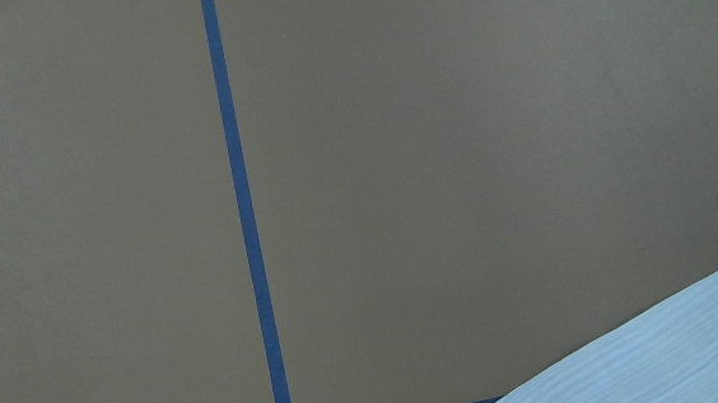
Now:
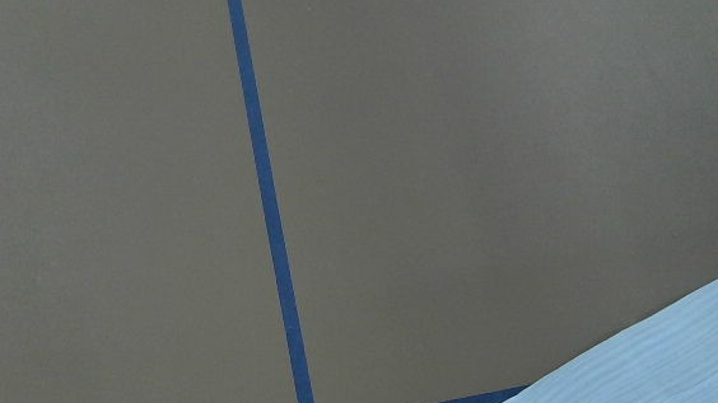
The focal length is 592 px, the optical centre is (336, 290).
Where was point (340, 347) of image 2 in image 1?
[318, 363]
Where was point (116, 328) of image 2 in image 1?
[100, 349]
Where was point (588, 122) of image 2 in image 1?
[556, 140]
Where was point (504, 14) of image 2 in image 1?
[473, 37]
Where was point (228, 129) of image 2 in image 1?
[207, 152]
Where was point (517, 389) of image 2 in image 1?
[492, 400]
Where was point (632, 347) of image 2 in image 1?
[601, 357]
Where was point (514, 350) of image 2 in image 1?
[488, 362]
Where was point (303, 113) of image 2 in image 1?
[280, 136]
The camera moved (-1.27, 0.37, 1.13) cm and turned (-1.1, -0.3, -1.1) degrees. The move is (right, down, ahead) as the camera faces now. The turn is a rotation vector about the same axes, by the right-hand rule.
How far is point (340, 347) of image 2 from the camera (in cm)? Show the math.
Match in image 1: (318, 363)
Lens distortion: small
Without the rotation = (318, 363) rotated by (1.1, 0.3, 1.1) degrees = (320, 351)
Disparity in x = 320 - 340 = -20 px
Pixels from centre = 320 - 336 = -16 px
Depth = (focal length * move right - pixels from centre * move ahead) / disparity = (592 * (-1.27) - (-16) * 1.13) / (-20) = (-751.84 - (-18.08)) / (-20) = -733.76 / (-20) = 36.7 cm
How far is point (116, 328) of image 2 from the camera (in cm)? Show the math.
Match in image 1: (100, 349)
Lens distortion: small
Without the rotation = (100, 349) rotated by (1.1, 0.3, 1.1) degrees = (103, 333)
Disparity in x = 103 - 116 = -13 px
Pixels from centre = 103 - 336 = -233 px
Depth = (focal length * move right - pixels from centre * move ahead) / disparity = (592 * (-1.27) - (-233) * 1.13) / (-13) = (-751.84 - (-263.29)) / (-13) = -488.55 / (-13) = 37.6 cm
